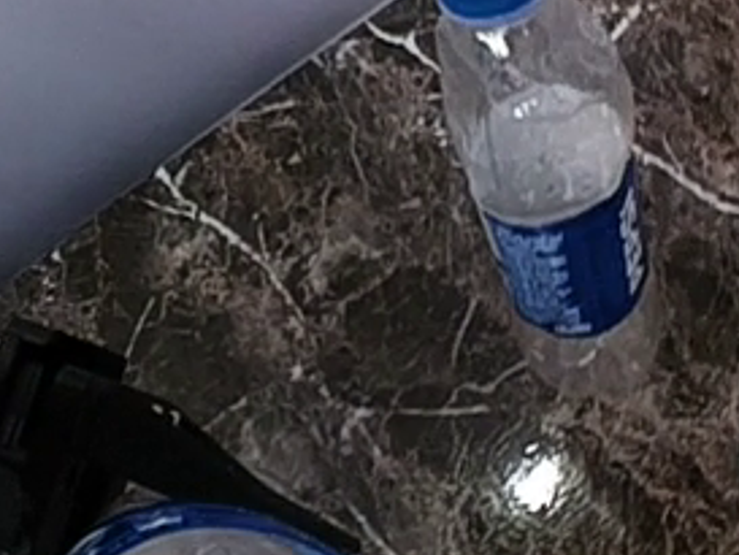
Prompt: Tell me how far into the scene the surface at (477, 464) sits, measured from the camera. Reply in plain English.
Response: I'd say 40.1cm.

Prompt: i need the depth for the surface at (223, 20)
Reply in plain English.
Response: 58.1cm from the camera.

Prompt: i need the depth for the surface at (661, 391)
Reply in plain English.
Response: It's about 39.1cm away.

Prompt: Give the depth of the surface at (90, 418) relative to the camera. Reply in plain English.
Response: 21.1cm from the camera.

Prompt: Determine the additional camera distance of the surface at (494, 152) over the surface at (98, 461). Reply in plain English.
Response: By about 4.8cm.

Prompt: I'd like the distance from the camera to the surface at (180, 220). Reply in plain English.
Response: Around 53.5cm.

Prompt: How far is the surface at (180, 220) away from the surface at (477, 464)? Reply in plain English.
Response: My estimate is 23.7cm.

